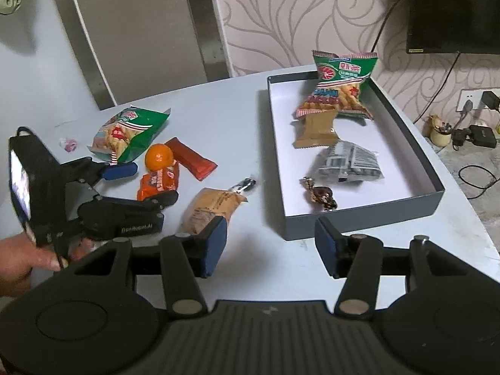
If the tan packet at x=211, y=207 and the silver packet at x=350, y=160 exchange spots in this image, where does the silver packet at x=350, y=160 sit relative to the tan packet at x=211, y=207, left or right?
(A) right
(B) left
B
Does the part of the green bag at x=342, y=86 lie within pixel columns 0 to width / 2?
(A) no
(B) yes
A
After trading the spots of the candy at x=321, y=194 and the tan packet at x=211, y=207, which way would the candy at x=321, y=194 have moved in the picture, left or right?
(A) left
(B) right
A
